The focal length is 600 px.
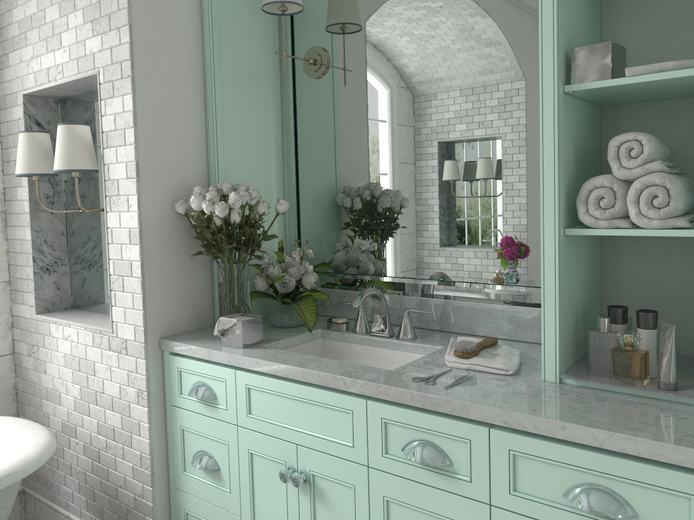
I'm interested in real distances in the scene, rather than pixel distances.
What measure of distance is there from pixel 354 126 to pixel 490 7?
76 cm

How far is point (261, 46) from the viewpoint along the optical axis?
2.84 metres

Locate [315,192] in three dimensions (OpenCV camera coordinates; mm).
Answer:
(-150, -201, 2866)

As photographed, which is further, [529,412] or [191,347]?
[191,347]

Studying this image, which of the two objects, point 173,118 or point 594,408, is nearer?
point 594,408

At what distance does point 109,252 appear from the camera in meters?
2.55

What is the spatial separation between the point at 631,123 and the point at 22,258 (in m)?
2.85

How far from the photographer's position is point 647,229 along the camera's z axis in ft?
5.37

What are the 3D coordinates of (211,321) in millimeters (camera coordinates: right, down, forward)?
(-611, 392, 2699)

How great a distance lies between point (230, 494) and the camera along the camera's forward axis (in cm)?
228

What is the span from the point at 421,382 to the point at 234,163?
1.40m

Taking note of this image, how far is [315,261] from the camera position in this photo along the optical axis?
290 cm

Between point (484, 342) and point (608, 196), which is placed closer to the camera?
point (608, 196)

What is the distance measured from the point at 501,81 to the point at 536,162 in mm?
338

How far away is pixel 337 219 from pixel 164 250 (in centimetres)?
79

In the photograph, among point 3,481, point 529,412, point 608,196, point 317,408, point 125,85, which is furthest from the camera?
point 125,85

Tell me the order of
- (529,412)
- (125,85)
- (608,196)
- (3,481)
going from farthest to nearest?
(125,85) → (3,481) → (608,196) → (529,412)

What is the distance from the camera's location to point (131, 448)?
2.55 m

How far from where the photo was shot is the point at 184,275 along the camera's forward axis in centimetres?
258

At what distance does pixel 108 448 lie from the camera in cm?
266

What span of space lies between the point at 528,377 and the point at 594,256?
49 cm

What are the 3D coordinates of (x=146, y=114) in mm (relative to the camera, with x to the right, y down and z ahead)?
(-808, -485, 2423)

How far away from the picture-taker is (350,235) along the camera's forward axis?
275cm
